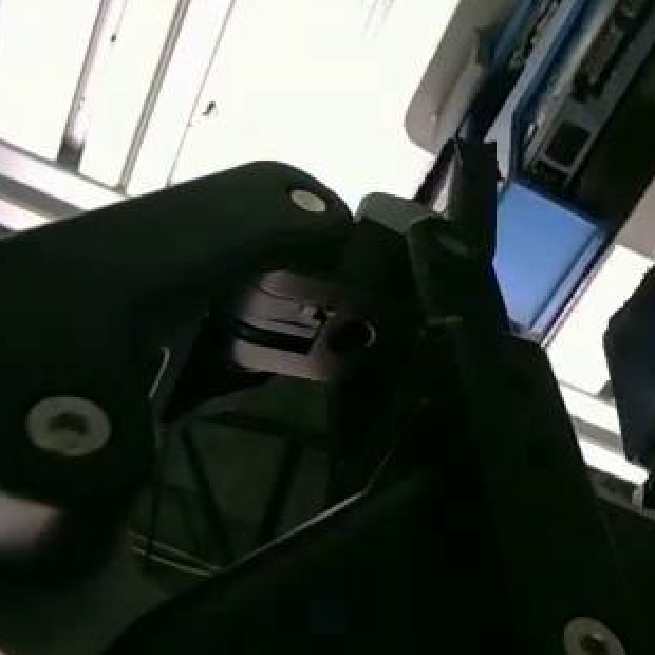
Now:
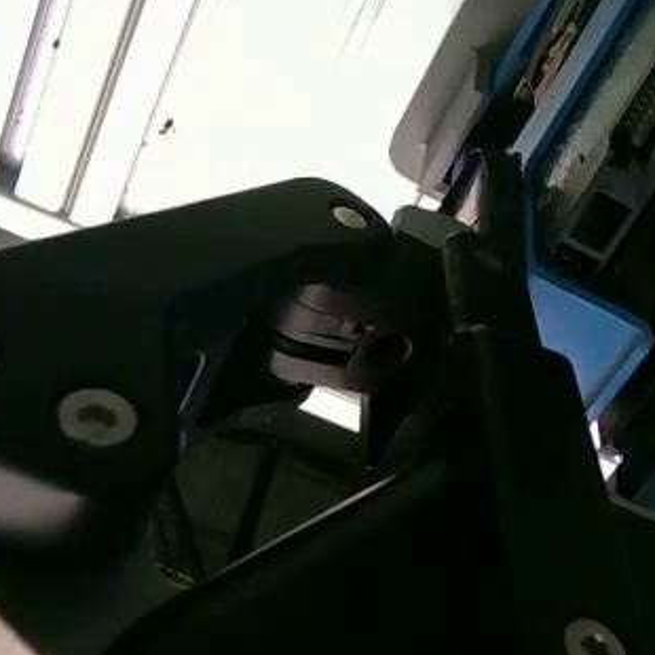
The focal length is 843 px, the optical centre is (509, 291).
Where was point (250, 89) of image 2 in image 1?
[282, 73]
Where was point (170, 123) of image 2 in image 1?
[212, 105]
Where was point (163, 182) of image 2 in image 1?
[207, 158]
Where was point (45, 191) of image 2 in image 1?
[104, 168]
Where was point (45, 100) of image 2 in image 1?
[104, 88]
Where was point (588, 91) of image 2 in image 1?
[561, 48]
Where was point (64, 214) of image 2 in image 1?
[121, 188]
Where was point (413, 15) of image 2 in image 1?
[422, 4]
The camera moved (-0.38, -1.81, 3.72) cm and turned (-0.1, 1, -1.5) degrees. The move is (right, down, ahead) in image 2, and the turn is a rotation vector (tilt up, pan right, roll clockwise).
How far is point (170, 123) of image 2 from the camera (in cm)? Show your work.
In image 1: (212, 105)
Lens distortion: small
Corrected for the turn = (212, 105) rotated by (0.1, -1, 1.5) degrees = (200, 94)
Disparity in x = 200 - 170 = 30 px
Pixels from centre = 200 - 509 = -309 px
Depth = (focal length * move right - pixels from centre * move ahead) / disparity = (843 * (-0.38) - (-309) * 3.72) / 30 = (-320.34 - (-1149.48)) / 30 = 829.14 / 30 = 27.6 cm
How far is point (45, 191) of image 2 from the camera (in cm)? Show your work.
In image 1: (104, 168)
Lens distortion: small
Corrected for the turn = (104, 168) rotated by (0.1, -1, 1.5) degrees = (89, 155)
Disparity in x = 89 - 45 = 44 px
Pixels from centre = 89 - 509 = -420 px
Depth = (focal length * move right - pixels from centre * move ahead) / disparity = (843 * (-0.38) - (-420) * 3.72) / 44 = (-320.34 - (-1562.4)) / 44 = 1242.06 / 44 = 28.2 cm
